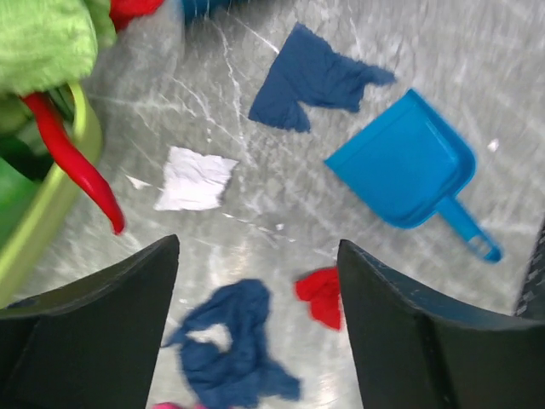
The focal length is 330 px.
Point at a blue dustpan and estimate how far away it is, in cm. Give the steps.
Position in the image: (407, 165)
Edges: (368, 125), (500, 257)
Span in the image = √((500 − 368)² + (257 − 125)²) = 187 px
Actual span ≈ 18.5 cm
Depth = focal length × actual span ÷ span in the image = 330 × 18.5 ÷ 187 = 32.6 cm
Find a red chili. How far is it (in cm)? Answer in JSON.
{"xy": [71, 161], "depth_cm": 25.8}
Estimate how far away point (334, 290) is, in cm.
33.8
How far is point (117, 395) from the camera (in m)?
0.09
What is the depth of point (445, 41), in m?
0.37
